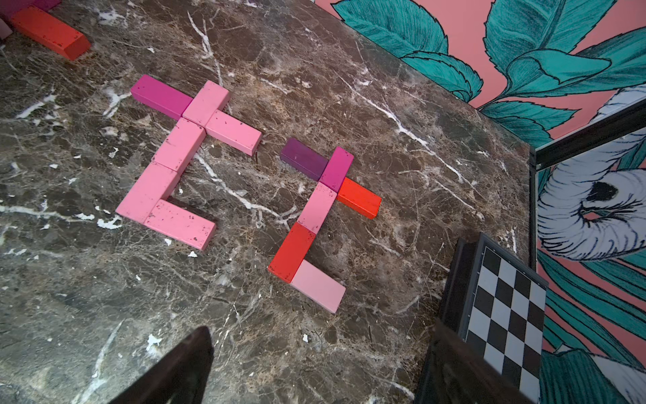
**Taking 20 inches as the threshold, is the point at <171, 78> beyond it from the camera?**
nope

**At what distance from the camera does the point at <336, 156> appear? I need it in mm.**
317 millimetres

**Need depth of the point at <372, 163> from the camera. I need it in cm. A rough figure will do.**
35 centimetres

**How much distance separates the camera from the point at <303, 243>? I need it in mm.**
269 millimetres

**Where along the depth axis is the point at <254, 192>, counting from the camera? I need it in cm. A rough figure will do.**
28 centimetres

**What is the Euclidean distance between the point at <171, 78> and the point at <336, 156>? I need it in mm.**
235 millimetres

